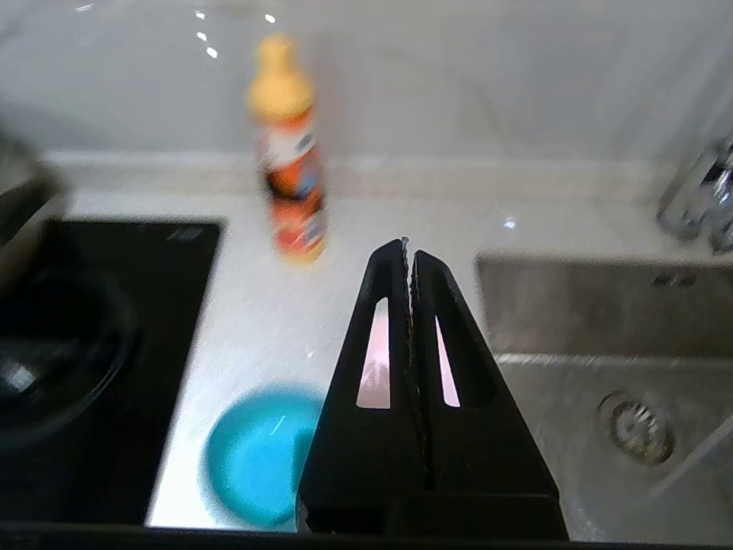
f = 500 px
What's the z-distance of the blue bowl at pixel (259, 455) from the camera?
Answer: Around 41.0 cm.
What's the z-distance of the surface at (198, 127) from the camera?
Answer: Around 58.4 cm.
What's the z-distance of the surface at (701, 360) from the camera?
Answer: Around 70.2 cm.
